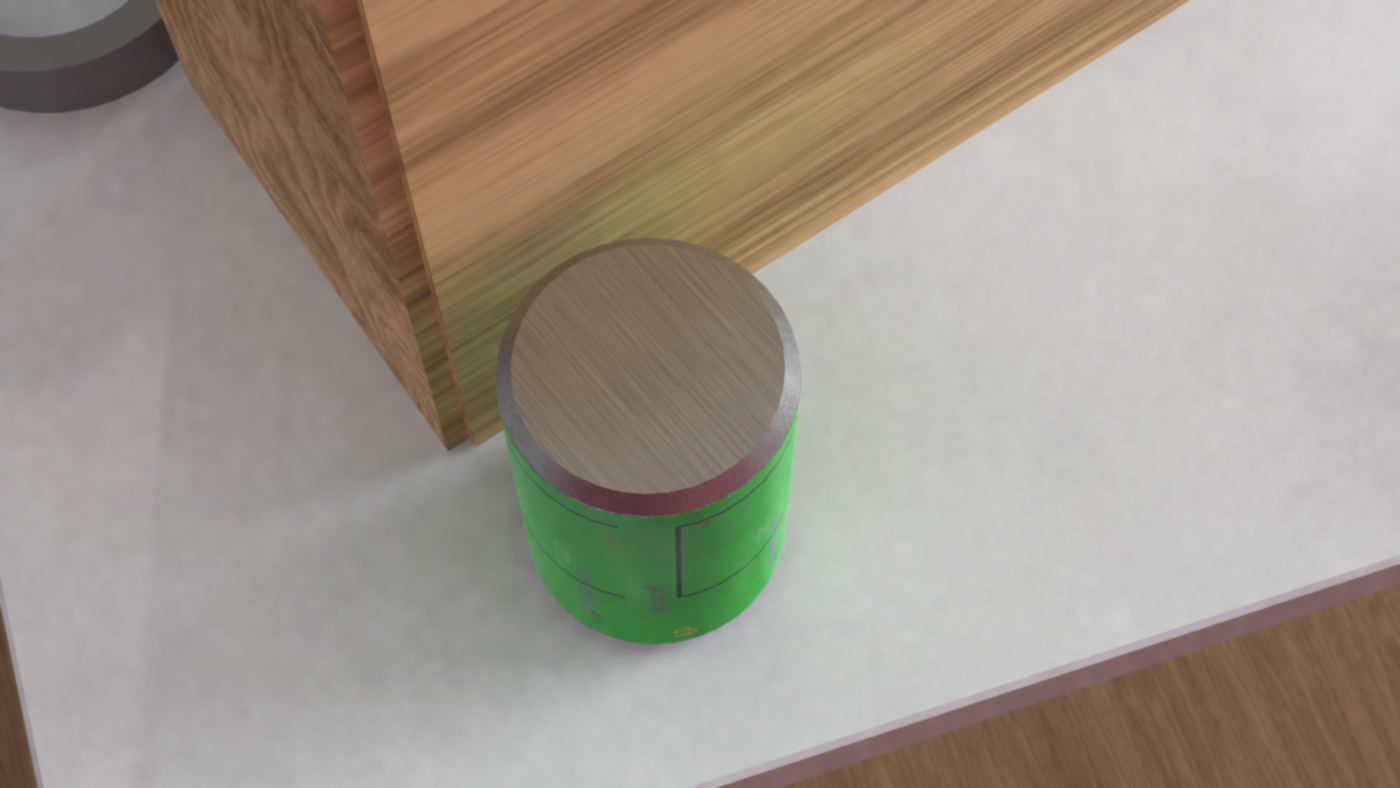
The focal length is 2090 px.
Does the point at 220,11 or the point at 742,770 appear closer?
the point at 220,11

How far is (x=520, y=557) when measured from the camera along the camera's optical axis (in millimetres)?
599

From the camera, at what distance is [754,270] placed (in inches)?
24.97

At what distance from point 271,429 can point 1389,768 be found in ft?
3.198

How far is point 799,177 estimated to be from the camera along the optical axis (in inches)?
23.59

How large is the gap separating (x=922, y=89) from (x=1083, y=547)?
14.0 cm

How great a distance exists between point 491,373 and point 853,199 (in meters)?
0.132

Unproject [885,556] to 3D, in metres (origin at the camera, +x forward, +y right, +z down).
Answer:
(0.599, 0.053, 0.047)

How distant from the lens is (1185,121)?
0.658 meters

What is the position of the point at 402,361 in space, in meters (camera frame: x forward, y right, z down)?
(0.589, -0.084, -0.009)

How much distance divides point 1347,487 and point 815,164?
181 mm

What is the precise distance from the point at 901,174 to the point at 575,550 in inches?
7.25

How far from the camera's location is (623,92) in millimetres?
497

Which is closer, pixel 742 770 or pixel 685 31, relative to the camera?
pixel 685 31

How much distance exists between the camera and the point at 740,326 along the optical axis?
50.6 cm

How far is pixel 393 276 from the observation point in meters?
0.516

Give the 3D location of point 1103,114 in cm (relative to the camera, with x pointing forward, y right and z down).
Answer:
(65.9, 12.7, -8.8)

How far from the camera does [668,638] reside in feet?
1.902

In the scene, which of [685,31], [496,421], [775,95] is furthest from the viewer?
[496,421]

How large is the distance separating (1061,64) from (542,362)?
233mm

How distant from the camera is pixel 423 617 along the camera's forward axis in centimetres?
59.1

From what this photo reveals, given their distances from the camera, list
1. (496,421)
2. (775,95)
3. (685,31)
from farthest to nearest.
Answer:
1. (496,421)
2. (775,95)
3. (685,31)
